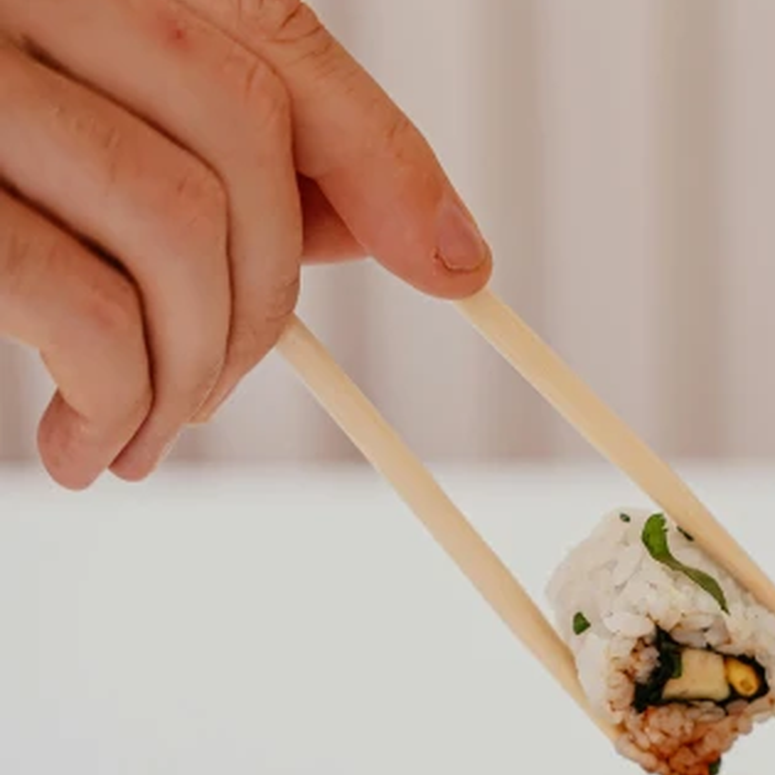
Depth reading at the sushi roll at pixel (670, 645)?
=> 542 millimeters
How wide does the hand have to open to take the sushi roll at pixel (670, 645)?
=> 30 millimeters
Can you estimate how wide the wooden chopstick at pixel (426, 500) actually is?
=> 6 millimeters
